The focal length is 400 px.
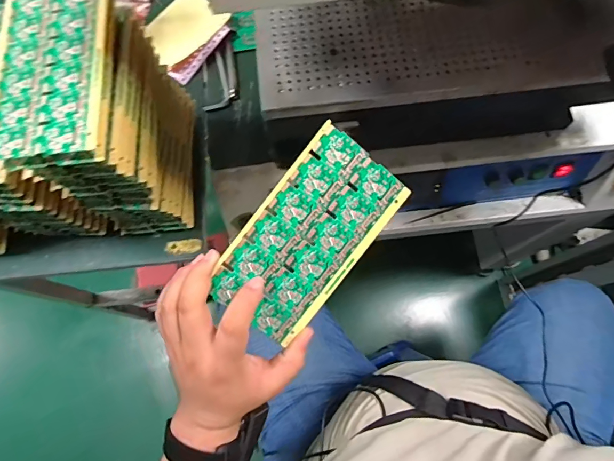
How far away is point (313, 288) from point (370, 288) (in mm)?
991

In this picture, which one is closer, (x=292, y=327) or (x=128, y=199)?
(x=292, y=327)

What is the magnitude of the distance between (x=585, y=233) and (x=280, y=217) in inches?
48.62

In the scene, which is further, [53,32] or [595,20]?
[595,20]

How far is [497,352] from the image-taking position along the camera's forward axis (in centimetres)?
68.5

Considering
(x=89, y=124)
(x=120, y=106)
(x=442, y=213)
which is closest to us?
(x=89, y=124)

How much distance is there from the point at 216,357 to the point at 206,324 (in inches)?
1.10

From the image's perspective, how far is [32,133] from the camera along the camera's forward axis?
1.098 ft

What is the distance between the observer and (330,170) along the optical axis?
34.2cm

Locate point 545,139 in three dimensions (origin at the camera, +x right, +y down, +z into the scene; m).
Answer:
(0.347, -0.132, 0.593)

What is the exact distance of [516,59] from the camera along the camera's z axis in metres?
0.416

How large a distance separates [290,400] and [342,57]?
459 millimetres

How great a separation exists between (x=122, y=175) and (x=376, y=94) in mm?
257

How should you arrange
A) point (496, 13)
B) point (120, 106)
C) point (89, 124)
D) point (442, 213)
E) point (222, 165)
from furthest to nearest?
point (442, 213)
point (222, 165)
point (496, 13)
point (120, 106)
point (89, 124)

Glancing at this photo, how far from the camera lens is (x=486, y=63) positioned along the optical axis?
417 millimetres

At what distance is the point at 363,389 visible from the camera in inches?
19.13

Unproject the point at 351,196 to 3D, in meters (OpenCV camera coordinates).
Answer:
(0.038, -0.029, 0.349)

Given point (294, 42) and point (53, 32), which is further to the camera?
point (294, 42)

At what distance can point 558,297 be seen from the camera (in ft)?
2.353

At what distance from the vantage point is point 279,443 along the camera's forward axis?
0.568 metres

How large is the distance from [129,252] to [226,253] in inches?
11.46

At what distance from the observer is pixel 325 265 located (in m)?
0.354

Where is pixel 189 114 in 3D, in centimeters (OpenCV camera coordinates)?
(-15.8, -15.5, 54.8)
